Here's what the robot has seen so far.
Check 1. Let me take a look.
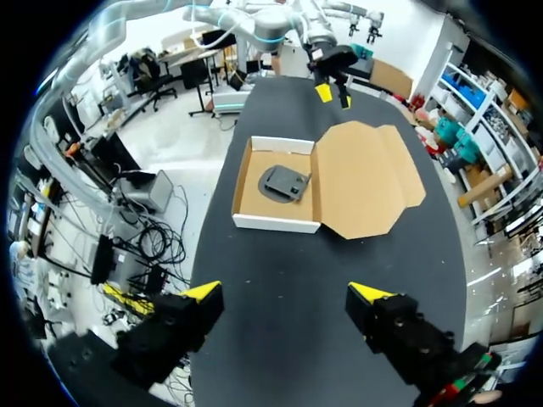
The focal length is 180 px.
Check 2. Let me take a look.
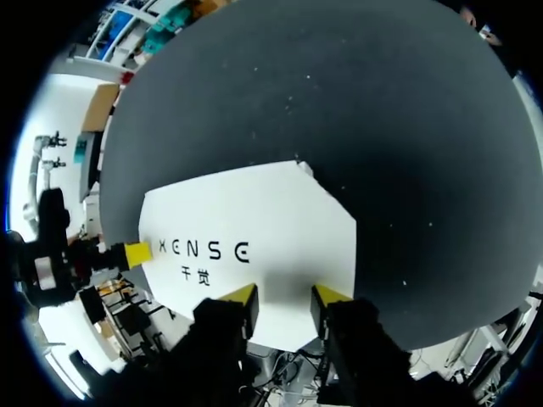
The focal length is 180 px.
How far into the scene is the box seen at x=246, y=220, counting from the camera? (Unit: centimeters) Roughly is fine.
13 centimetres.
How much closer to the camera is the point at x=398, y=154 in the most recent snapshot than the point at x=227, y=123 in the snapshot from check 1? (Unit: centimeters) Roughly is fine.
146 centimetres.
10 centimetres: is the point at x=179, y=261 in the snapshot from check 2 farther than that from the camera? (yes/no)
Yes.
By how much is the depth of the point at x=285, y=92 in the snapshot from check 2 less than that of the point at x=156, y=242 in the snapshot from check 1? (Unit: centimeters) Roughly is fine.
75 centimetres.
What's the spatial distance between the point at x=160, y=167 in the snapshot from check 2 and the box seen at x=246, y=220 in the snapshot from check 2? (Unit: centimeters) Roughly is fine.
21 centimetres.
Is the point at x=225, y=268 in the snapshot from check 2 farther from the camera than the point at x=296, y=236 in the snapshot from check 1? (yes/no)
No.
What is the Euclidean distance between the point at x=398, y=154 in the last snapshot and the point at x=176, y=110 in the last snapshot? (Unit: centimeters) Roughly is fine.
30 centimetres.
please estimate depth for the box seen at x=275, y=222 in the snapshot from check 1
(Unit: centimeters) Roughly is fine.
28 centimetres.
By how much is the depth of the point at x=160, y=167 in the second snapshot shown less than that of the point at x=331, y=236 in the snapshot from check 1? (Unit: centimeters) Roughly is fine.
10 centimetres.
